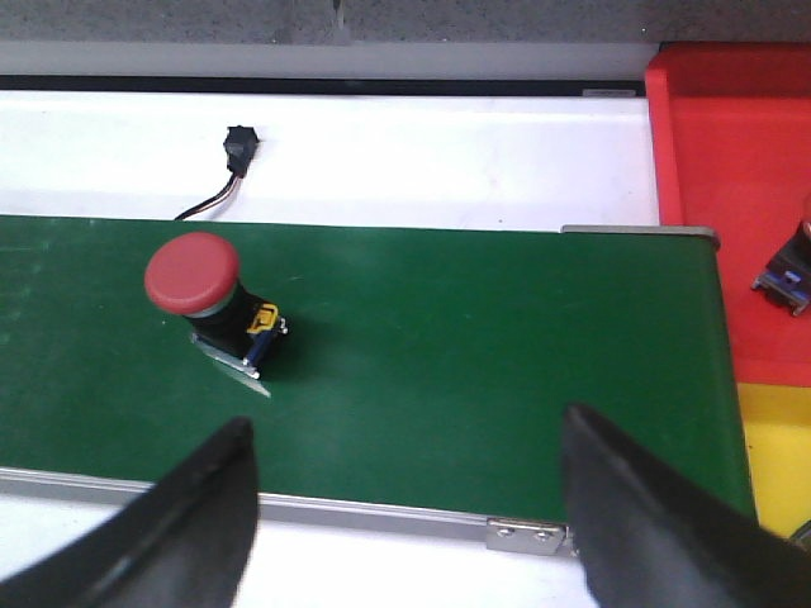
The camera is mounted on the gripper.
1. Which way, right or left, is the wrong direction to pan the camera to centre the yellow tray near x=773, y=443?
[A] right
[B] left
[B] left
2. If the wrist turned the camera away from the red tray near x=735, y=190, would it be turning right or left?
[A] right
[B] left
[B] left
